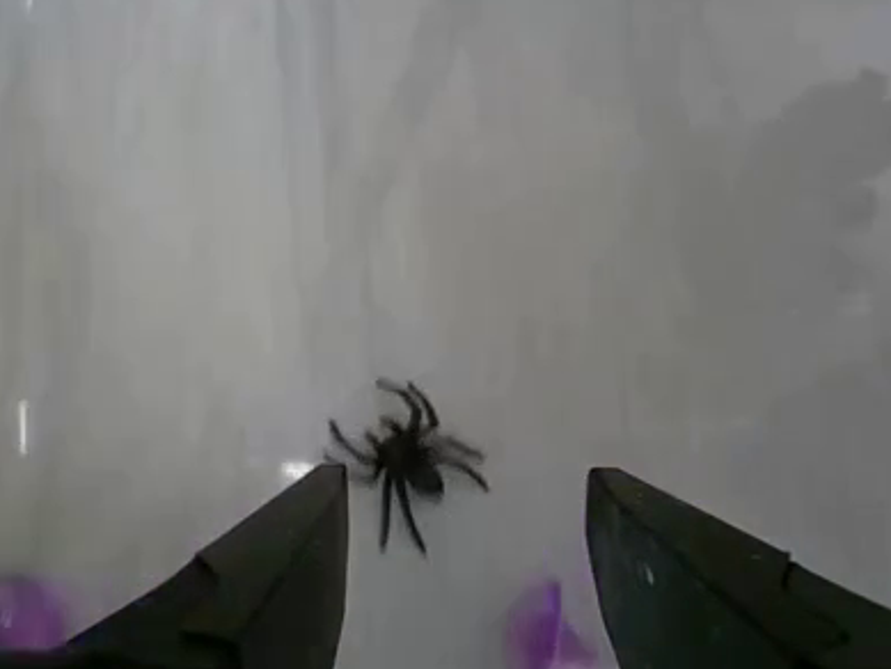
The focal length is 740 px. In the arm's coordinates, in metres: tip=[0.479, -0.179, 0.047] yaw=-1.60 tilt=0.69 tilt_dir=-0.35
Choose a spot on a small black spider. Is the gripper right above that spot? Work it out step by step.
Small black spider: pixel (404, 457)
Going straight down, the gripper lands at: (399, 525)
Error right in the picture ≈ 0.001 m
Error up in the picture ≈ 0.013 m
Picture right, in the arm's axes = (cos(yaw), sin(yaw)) = (cos(-1.60), sin(-1.60)) = (-0.029, -1.000)
Picture up, in the arm's axes = (-sin(yaw), cos(yaw)) = (1.000, -0.029)
Move = error right × picture right + error up × picture up = 0.001 × (-0.029, -1.000) + 0.013 × (1.000, -0.029) = (0.013, -0.001) m
Target = tip + move = (0.479, -0.179) + (0.013, -0.001) = (0.492, -0.180) m
Length of the move = √(0.013² + (-0.001)²) = 0.013 m
Lined up (within 0.02 m)? 0.013 < 0.02, so yes
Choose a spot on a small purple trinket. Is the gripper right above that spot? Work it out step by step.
Small purple trinket: pixel (17, 612)
Going straight down, the gripper lands at: (399, 525)
Error right in the picture ≈ -0.070 m
Error up in the picture ≈ -0.017 m
Picture right, in the arm's axes = (cos(yaw), sin(yaw)) = (cos(-1.60), sin(-1.60)) = (-0.029, -1.000)
Picture up, in the arm's axes = (-sin(yaw), cos(yaw)) = (1.000, -0.029)
Move = error right × picture right + error up × picture up = -0.070 × (-0.029, -1.000) + (-0.017) × (1.000, -0.029) = (-0.015, 0.070) m
Target = tip + move = (0.479, -0.179) + (-0.015, 0.070) = (0.464, -0.109) m
Length of the move = √((-0.015)² + 0.070²) = 0.072 m
Lined up (within 0.02 m)? 0.072 ≥ 0.02, so no
